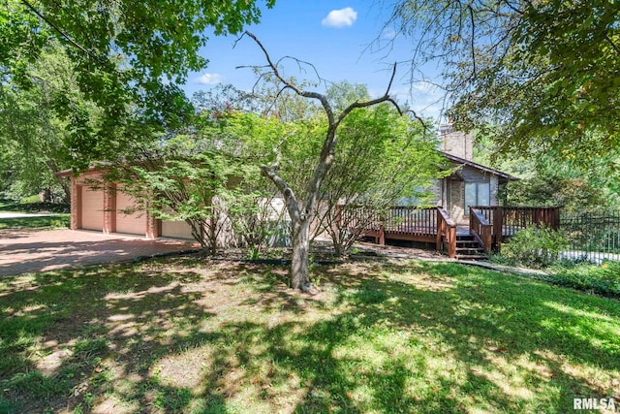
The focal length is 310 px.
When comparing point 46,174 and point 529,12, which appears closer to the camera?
point 529,12

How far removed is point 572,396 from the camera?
259 centimetres

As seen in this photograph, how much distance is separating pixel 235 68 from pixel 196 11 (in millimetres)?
1469

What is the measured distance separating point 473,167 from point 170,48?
45.1 feet

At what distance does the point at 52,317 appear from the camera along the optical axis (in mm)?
4086

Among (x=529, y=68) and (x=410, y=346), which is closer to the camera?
(x=410, y=346)

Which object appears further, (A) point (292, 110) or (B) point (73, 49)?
(A) point (292, 110)

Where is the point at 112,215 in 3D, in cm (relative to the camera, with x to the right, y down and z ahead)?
(-900, 40, 1400)

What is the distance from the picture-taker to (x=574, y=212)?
501 inches

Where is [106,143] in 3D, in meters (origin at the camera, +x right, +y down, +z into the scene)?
(-4.37, -1.35, 6.57)

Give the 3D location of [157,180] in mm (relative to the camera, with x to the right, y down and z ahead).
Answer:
(-3088, -529, 6207)

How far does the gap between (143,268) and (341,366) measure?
5.97 m

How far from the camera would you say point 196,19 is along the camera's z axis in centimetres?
597

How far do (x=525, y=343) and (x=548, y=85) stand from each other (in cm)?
370

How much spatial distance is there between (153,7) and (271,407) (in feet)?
19.6

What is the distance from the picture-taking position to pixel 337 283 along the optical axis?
592 cm

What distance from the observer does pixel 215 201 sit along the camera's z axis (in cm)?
819

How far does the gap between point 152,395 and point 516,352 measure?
360 cm

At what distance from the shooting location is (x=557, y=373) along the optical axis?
2.91 meters

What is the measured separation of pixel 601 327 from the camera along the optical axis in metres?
3.99

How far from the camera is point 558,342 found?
3541 millimetres

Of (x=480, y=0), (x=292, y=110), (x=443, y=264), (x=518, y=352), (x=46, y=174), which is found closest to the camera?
(x=518, y=352)

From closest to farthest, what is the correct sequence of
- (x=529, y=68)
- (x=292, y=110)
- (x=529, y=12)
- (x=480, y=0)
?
1. (x=529, y=12)
2. (x=480, y=0)
3. (x=529, y=68)
4. (x=292, y=110)
